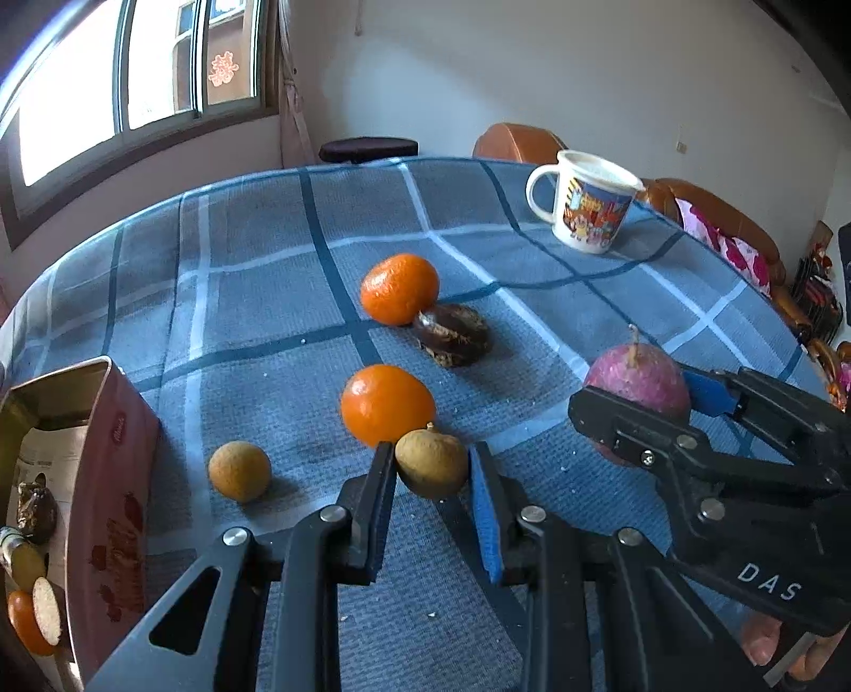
In a coordinate system for this image where y increases upward, would the cartoon-printed mug get a higher y value than the purple fruit at (639, 381)? Answer in JSON.
Answer: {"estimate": "yes"}
Suppose the image is a map with north at the top. Is the purple fruit at (639, 381) north of the cartoon-printed mug? Answer in JSON.
Answer: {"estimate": "no"}
To touch the purple fruit at (639, 381), would the camera have to travel farther than the cartoon-printed mug is from it? Answer in JSON.
Answer: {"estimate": "no"}
